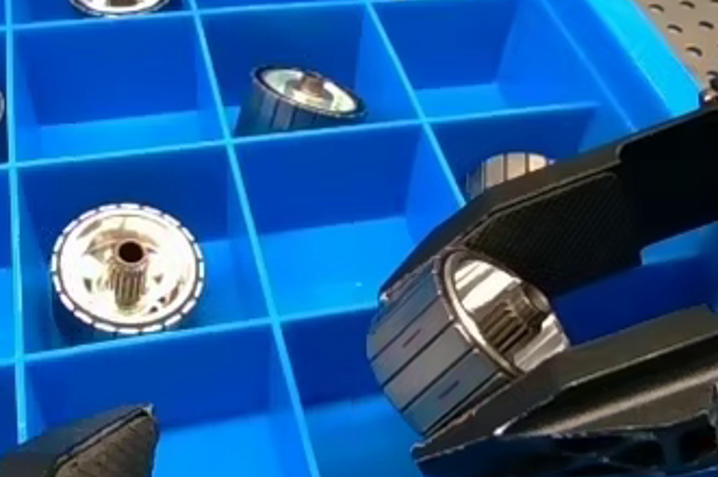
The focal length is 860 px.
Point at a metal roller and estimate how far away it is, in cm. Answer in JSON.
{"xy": [465, 324], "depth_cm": 14.2}
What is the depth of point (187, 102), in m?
0.257
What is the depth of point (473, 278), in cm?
15.3
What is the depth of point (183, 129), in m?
0.253
